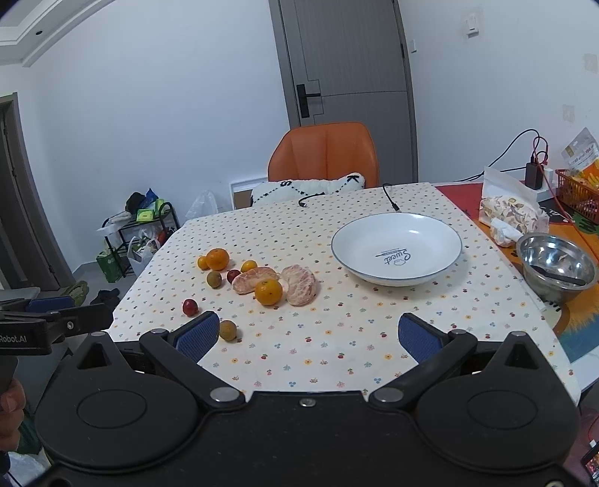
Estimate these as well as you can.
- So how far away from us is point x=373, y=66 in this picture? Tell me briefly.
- Point x=373, y=66 lies at roughly 1.59 meters from the camera.
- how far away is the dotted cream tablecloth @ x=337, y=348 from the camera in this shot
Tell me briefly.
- The camera sees the dotted cream tablecloth @ x=337, y=348 at a depth of 0.31 meters.
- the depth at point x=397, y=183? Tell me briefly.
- Point x=397, y=183 has a depth from the camera of 2.01 meters.
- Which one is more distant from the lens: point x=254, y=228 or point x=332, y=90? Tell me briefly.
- Measured from the camera, the farther of point x=254, y=228 and point x=332, y=90 is point x=332, y=90.
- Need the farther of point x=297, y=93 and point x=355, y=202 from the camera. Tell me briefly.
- Measured from the camera, the farther of point x=297, y=93 and point x=355, y=202 is point x=297, y=93.
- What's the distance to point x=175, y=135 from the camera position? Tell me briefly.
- From the lens, point x=175, y=135 is about 1.76 meters away.
